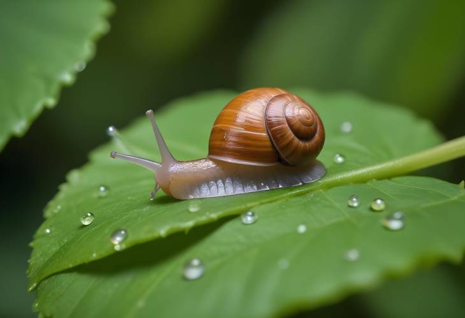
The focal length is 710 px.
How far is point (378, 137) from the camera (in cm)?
16.4
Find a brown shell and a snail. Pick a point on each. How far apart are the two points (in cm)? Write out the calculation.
Brown shell: pixel (267, 129), depth ≈ 14.2 cm
Snail: pixel (246, 148), depth ≈ 14.2 cm
Offset across the image ≈ 0.6 cm
Depth offset = 14.2 − 14.2 = 0.0 cm
Distance = √(offset across the image² + depth offset²) = √(0.6² + 0.0²) = 0.6 cm
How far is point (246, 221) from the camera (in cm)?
12.1
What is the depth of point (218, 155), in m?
0.144
